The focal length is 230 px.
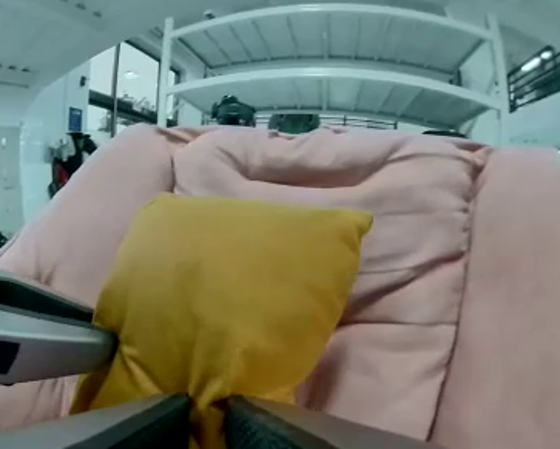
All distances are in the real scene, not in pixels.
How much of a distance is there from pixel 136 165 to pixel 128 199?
0.056 metres

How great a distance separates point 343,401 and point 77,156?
4.626 m

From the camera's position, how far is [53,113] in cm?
262.2

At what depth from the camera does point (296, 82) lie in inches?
51.64

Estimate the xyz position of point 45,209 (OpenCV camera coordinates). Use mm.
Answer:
(-285, -38, 204)

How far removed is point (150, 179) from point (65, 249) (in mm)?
142

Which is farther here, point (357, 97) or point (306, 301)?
point (357, 97)

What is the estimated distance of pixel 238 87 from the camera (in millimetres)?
1374

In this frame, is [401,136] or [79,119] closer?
[401,136]

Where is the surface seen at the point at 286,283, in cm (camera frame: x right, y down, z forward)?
(0.4, 2.9, 11.8)

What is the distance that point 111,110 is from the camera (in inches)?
155.15

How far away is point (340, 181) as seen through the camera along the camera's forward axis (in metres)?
0.242

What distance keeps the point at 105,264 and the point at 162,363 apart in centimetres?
18.9

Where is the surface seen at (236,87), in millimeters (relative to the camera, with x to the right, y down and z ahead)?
(-218, -840, 1372)

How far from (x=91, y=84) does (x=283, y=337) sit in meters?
5.512

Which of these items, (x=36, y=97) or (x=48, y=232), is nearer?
(x=48, y=232)

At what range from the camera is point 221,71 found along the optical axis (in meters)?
1.915

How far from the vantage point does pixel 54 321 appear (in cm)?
7.2

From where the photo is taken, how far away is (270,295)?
0.113 metres

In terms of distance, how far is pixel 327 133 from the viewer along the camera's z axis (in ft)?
0.911

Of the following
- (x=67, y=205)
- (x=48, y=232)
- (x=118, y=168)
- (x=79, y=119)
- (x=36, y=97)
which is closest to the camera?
(x=48, y=232)

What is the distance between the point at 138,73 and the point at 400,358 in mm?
6331

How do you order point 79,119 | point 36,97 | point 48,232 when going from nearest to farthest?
point 48,232 → point 36,97 → point 79,119
